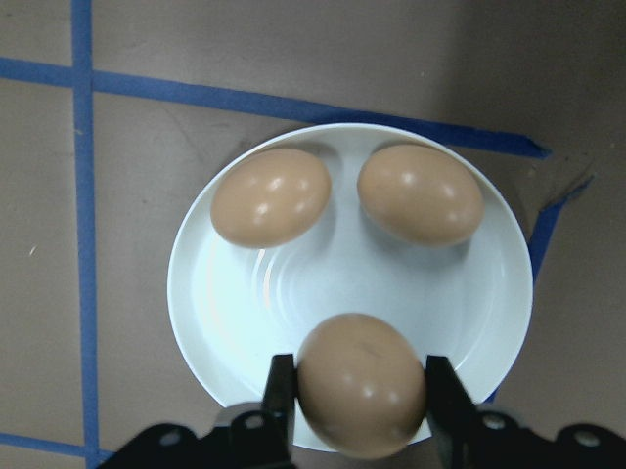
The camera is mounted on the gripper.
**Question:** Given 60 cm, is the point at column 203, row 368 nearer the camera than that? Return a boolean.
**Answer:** True

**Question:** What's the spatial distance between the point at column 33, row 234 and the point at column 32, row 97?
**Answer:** A straight line from the point at column 33, row 234 to the point at column 32, row 97 would be 7.4 cm long.

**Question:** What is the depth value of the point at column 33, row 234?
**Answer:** The scene depth at the point at column 33, row 234 is 24.8 cm.

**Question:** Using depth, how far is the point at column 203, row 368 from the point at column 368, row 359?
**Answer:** Straight-line distance, the point at column 203, row 368 to the point at column 368, row 359: 15.2 cm.

